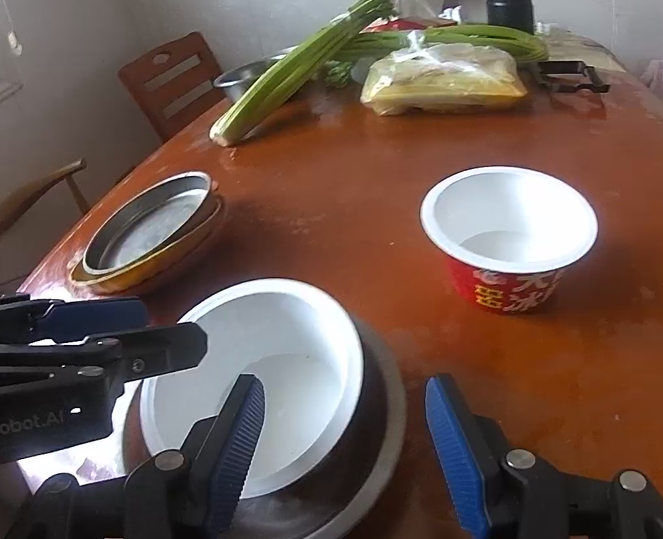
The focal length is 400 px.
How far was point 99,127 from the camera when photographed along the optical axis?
3.761ft

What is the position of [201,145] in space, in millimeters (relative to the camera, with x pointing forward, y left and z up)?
(568, 202, 191)

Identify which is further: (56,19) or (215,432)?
(56,19)

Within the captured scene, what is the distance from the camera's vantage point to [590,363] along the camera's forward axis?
0.19m

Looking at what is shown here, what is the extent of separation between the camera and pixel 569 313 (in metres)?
0.22

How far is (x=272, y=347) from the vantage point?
21.9cm

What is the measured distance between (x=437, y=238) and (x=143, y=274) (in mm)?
207

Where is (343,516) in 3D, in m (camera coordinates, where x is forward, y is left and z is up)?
(0.125, -0.004, -0.090)

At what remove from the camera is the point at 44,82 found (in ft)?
2.91

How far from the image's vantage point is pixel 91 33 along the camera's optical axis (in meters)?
1.01

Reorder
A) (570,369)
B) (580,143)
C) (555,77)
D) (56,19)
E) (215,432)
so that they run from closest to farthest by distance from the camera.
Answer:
(215,432) → (570,369) → (580,143) → (555,77) → (56,19)

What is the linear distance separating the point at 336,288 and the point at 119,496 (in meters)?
0.22

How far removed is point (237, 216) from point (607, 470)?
36.4 cm

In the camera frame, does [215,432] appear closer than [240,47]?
Yes

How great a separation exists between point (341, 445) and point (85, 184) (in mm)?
1332

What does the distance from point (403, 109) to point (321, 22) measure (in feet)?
2.90

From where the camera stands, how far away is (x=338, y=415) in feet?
0.46

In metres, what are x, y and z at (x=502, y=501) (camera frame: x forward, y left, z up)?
(0.066, -0.035, -0.048)

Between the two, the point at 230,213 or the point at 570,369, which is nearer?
the point at 570,369

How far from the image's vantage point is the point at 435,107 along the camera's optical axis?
18.38 inches

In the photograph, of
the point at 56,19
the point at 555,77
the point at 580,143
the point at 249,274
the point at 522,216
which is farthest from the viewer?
the point at 56,19

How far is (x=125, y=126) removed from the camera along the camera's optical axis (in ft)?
4.13

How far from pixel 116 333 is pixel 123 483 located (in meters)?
0.07
